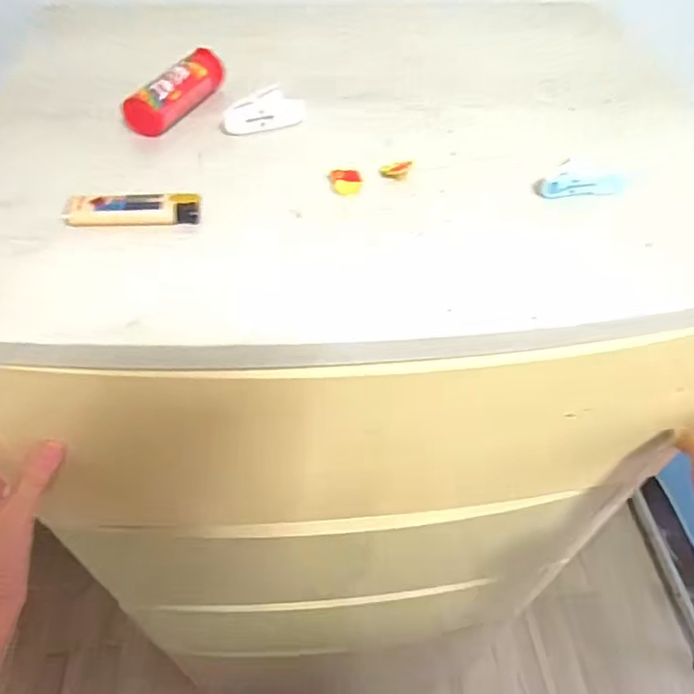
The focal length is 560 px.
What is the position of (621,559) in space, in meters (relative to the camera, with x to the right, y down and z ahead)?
(0.705, 0.544, 1.438)

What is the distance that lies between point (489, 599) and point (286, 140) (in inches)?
36.36

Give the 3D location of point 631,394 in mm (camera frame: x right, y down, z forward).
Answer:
(238, 40, 468)

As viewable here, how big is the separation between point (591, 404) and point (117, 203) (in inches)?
16.01

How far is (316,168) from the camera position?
40.0cm

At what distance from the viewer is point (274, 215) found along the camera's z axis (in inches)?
14.42

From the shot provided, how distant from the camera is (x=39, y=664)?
130.4 centimetres

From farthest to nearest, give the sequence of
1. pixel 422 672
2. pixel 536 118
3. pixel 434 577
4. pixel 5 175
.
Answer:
pixel 422 672
pixel 434 577
pixel 536 118
pixel 5 175

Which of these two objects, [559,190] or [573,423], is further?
[573,423]

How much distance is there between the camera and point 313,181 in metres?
0.390

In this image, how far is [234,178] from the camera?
38.9cm

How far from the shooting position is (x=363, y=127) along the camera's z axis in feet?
1.457

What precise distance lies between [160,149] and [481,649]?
1.369m

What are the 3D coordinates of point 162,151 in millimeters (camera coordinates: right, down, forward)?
(-137, -145, 416)

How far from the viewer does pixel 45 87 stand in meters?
0.428

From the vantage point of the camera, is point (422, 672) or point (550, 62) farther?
point (422, 672)

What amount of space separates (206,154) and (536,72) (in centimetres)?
31.8

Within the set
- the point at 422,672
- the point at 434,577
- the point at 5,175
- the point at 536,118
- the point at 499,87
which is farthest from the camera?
the point at 422,672

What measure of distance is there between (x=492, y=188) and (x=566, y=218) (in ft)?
0.179

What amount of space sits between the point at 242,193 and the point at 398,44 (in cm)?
28.0

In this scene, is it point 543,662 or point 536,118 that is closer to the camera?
point 536,118

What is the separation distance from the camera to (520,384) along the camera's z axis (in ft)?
1.694

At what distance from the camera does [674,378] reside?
44.4 centimetres
